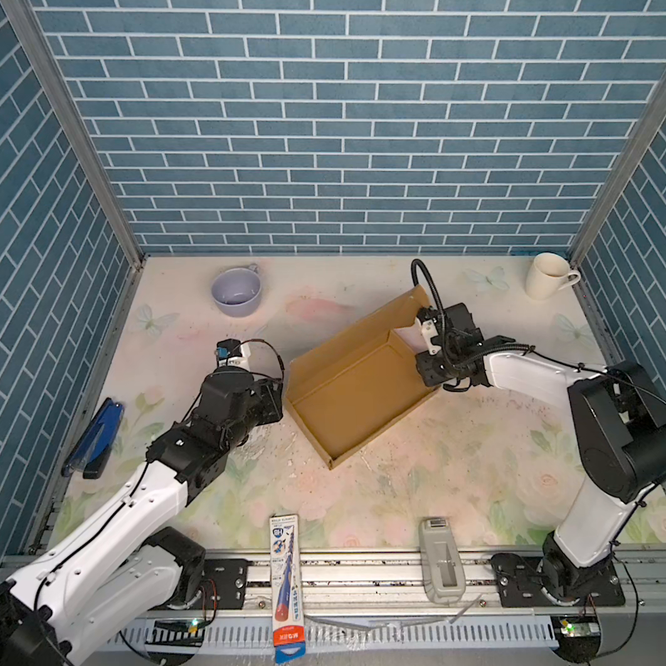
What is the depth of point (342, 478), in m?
0.867
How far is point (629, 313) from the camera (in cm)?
106.4
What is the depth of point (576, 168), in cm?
107.4
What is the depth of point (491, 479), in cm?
86.8
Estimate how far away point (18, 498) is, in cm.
80.9
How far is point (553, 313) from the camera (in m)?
1.123
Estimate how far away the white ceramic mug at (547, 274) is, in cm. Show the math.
Opposite edges: (525, 286), (569, 262)
True size ≈ 11.9 cm
Size in pixels = √((569 - 525)² + (286 - 262)²) = 50 px
Focal length ≈ 460 px
Depth = focal length · true size / size in pixels = 460 · 11.9 / 50 = 109.5 cm
